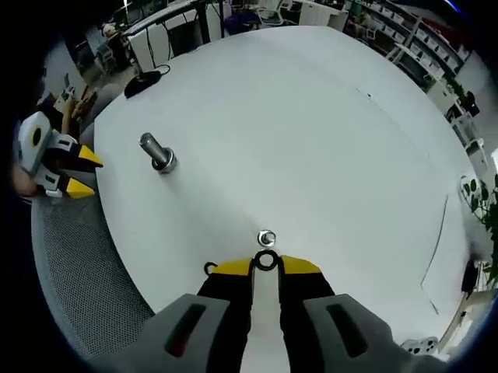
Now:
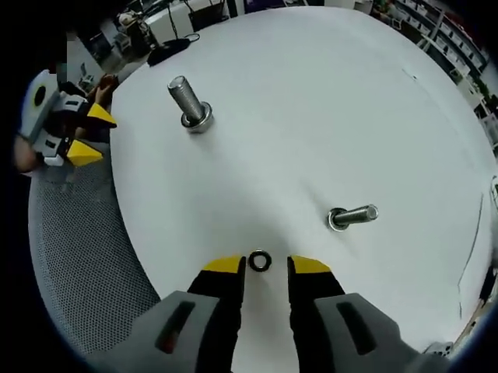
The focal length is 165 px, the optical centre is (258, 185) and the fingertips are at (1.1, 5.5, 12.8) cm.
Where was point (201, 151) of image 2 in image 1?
[169, 189]
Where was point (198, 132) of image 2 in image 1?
[165, 172]
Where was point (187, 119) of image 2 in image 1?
[156, 162]
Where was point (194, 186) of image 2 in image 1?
[165, 215]
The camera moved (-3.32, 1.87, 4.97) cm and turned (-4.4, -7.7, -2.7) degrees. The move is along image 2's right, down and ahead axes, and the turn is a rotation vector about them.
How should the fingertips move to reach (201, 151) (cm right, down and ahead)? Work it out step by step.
In image 1: (169, 189)
Lens distortion: too large to triangulate
Depth ~ 16.3 cm
Right of the camera ~ -5.9 cm
Down from the camera ~ -3.6 cm
From the fingertips = (right, down, depth) - fingertips = (-5.9, -3.6, 16.3) - (1.1, 5.5, 12.8) = (-7.0, -9.1, 3.5) cm
Between the fingers? no
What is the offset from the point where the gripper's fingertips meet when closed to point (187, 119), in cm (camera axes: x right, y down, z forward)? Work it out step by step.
In image 1: (156, 162)
Lens distortion: too large to triangulate
Depth ~ 15.5 cm
Right of the camera ~ -7.7 cm
Down from the camera ~ -7.2 cm
From the fingertips = (right, down, depth) - fingertips = (-7.7, -7.2, 15.5) - (1.1, 5.5, 12.8) = (-8.8, -12.7, 2.7) cm
Between the fingers? no
